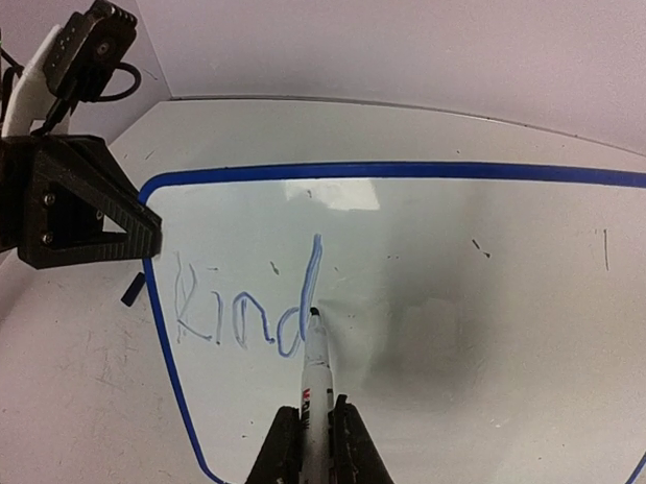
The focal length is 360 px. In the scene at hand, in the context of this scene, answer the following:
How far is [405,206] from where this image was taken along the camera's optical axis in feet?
0.445

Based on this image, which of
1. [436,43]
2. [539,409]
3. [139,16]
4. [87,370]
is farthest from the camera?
[139,16]

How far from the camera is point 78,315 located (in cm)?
35.1

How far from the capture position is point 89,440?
25.2 centimetres

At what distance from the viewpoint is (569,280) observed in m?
0.133

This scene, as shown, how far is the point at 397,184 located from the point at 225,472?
8.21 inches

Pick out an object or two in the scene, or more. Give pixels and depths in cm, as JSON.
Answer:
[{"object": "whiteboard", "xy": [489, 334], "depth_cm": 14.6}, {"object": "marker", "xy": [315, 370], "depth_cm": 11.0}]

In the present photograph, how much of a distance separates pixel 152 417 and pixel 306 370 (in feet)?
0.788

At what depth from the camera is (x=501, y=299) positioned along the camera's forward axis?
0.141 m

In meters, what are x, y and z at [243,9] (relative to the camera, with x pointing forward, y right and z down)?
(0.535, -0.138, -0.410)

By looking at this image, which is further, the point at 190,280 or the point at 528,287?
the point at 190,280

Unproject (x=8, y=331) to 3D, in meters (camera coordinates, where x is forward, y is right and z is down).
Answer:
(0.346, -0.423, 0.121)

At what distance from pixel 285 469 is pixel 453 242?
0.105m

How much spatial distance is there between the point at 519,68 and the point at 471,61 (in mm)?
75

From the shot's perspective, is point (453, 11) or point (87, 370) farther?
point (453, 11)

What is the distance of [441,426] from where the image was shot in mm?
163

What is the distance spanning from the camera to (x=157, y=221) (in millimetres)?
158

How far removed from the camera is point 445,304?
0.475 feet
